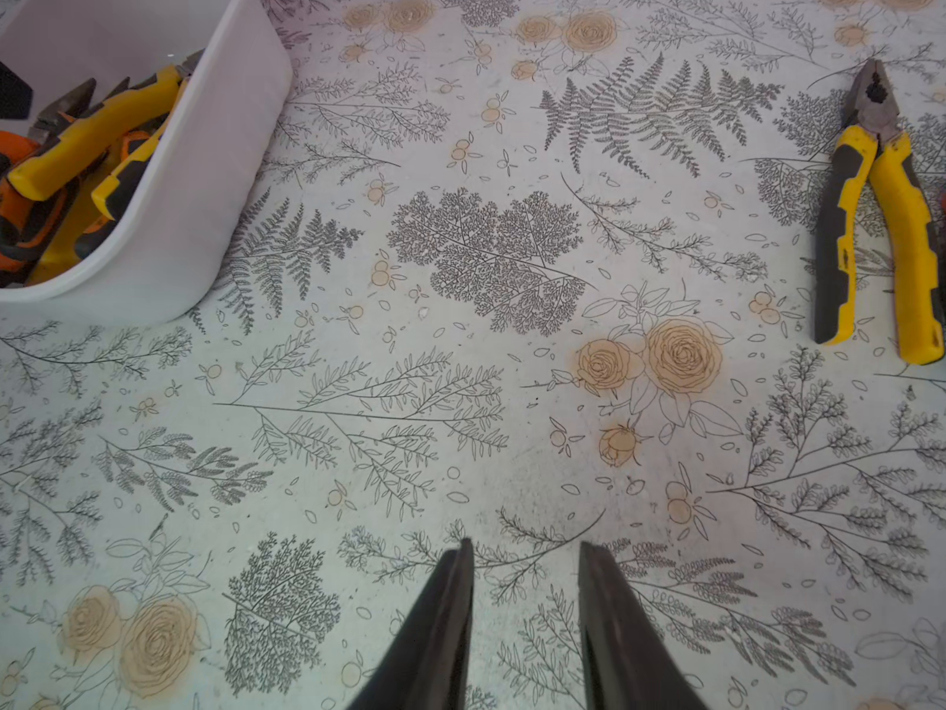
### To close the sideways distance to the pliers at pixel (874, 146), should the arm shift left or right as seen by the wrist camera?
right

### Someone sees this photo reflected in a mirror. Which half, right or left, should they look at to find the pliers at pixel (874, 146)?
left

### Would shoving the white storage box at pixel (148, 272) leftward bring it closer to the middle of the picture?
no

